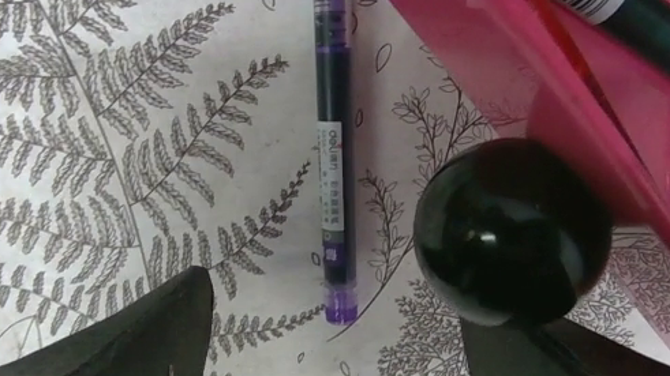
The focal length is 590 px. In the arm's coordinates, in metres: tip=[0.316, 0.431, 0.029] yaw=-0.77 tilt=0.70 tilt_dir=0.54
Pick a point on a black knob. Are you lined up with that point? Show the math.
Black knob: pixel (513, 222)
Where the gripper would land if lowered vertically: (322, 259)
Error right in the picture ≈ 0.014 m
Error up in the picture ≈ 0.027 m
Picture right, in the arm's axes = (cos(yaw), sin(yaw)) = (cos(-0.77), sin(-0.77)) = (0.718, -0.696)
Picture up, in the arm's axes = (-sin(yaw), cos(yaw)) = (0.696, 0.718)
Move = error right · picture right + error up · picture up = 0.014 · (0.718, -0.696) + 0.027 · (0.696, 0.718) = (0.029, 0.010) m
New position = tip + move = (0.316, 0.431) + (0.029, 0.010) = (0.345, 0.441) m
Length of the move = √(0.029² + 0.010²) = 0.031 m
Lined up (within 0.02 m)? 0.031 ≥ 0.02, so no
